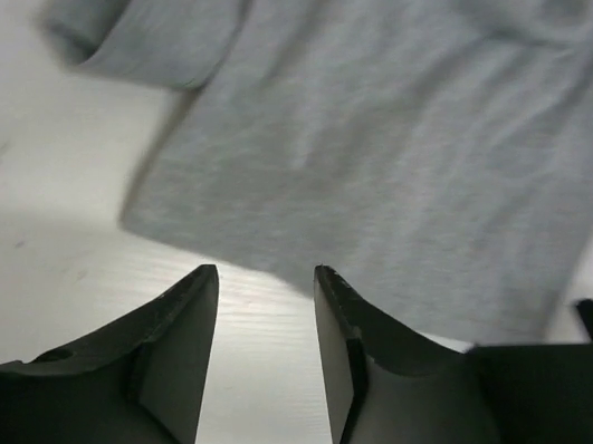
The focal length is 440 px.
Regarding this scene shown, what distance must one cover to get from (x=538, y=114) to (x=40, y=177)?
32.0 cm

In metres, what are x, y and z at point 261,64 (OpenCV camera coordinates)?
(-0.018, -0.080, 0.220)

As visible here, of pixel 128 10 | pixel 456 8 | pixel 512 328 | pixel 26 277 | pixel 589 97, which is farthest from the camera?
pixel 512 328

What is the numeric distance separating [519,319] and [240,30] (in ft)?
1.083

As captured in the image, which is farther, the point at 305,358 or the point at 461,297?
the point at 461,297

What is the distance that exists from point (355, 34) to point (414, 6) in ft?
0.139

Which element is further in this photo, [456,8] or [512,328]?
[512,328]

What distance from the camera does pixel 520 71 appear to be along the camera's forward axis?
0.297 metres

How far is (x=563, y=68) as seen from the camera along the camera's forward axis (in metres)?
0.314

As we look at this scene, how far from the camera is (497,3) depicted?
273mm

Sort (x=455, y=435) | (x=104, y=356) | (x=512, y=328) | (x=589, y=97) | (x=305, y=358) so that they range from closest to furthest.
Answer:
(x=455, y=435) < (x=104, y=356) < (x=305, y=358) < (x=589, y=97) < (x=512, y=328)

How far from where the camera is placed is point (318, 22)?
0.745 ft

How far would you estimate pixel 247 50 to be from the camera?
21.5 centimetres

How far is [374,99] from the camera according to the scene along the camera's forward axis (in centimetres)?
25.4

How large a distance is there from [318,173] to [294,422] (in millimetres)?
179

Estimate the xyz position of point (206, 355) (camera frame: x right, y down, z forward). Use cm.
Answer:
(-2.6, 3.9, 12.5)

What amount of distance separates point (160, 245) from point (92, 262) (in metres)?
0.035

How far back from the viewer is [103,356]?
7.2 centimetres

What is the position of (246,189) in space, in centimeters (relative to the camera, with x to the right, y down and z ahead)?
(-2.8, -1.8, 23.8)

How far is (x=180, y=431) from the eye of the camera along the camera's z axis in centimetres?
9.3

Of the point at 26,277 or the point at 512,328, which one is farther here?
the point at 512,328

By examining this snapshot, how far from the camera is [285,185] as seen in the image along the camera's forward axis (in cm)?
24.7

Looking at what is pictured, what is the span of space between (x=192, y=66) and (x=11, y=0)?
0.076m
